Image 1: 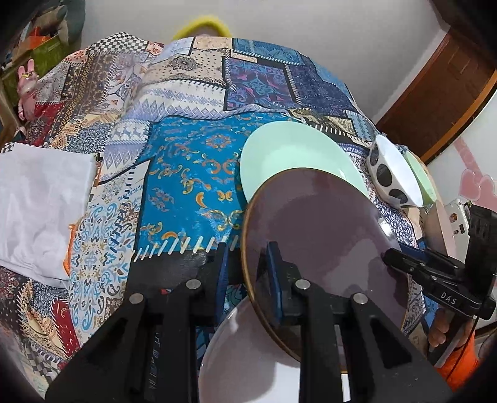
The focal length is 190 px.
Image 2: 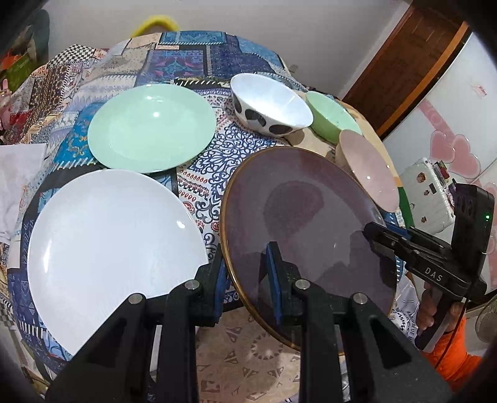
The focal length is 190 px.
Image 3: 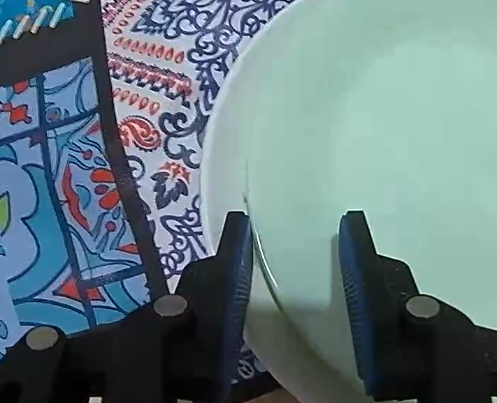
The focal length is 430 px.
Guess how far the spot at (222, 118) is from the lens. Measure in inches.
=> About 5.4 inches.
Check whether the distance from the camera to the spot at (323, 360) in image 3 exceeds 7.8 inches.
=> No.
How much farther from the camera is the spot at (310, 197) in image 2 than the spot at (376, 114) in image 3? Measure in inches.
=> 1.2 inches.
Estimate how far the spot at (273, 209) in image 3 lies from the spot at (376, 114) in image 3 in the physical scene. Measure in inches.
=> About 2.1 inches.
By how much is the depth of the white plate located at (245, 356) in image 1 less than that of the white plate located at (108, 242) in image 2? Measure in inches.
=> 1.6 inches.
